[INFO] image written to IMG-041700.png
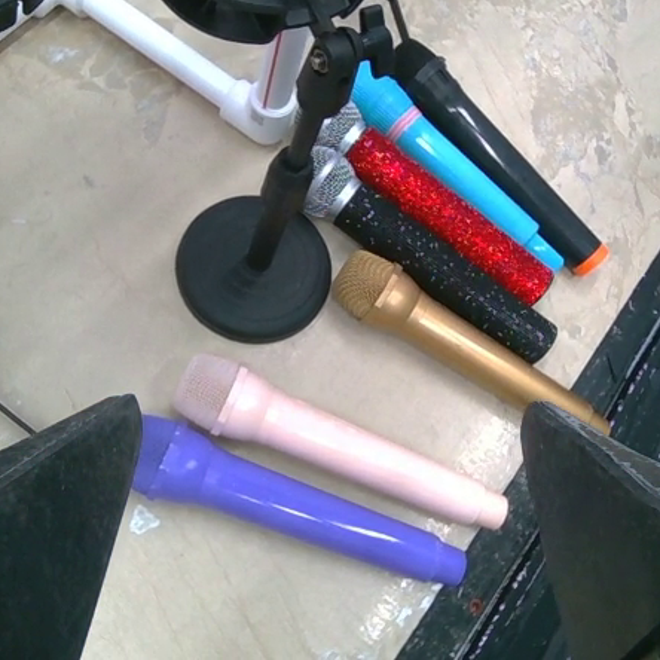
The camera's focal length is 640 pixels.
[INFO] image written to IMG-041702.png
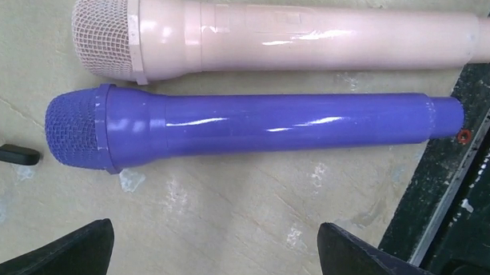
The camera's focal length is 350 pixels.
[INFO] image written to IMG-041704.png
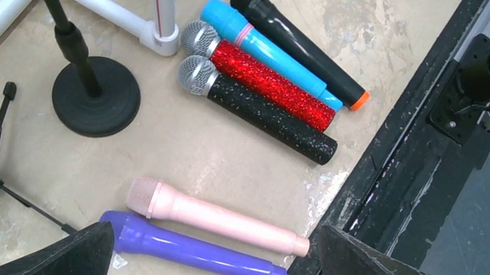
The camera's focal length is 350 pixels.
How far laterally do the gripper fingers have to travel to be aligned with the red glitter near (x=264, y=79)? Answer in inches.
right by 2.0
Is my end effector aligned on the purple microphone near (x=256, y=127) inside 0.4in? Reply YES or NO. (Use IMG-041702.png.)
NO.
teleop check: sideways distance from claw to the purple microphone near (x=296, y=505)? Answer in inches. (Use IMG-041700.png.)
left by 1.3
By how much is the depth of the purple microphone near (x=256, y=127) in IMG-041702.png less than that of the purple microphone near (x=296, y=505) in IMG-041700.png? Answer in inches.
7.9
